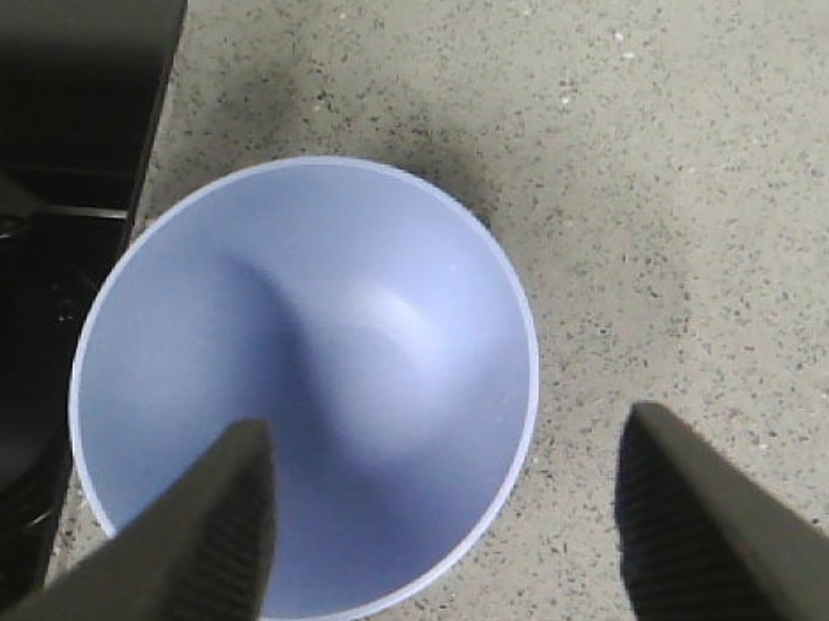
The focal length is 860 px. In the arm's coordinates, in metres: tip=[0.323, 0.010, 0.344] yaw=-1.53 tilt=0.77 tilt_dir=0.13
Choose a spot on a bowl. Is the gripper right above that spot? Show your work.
Bowl: at (323, 298)
Going straight down, the gripper lands at: (506, 562)
Offset right in the image ~ -0.067 m
Offset up in the image ~ 0.099 m
Image right, in the arm's axes = (cos(yaw), sin(yaw)) = (cos(-1.53), sin(-1.53)) = (0.041, -0.999)
Image up, in the arm's axes = (-sin(yaw), cos(yaw)) = (0.999, 0.041)
Move = offset right * image right + offset up * image up = -0.067 * (0.041, -0.999) + 0.099 * (0.999, 0.041) = (0.096, 0.071) m
Goal = tip + move = (0.323, 0.010) + (0.096, 0.071) = (0.419, 0.081) m
Length of the move = sqrt(0.096**2 + 0.071**2) = 0.119 m
Lined up (within 0.02 m)? 0.119 >= 0.02, so no
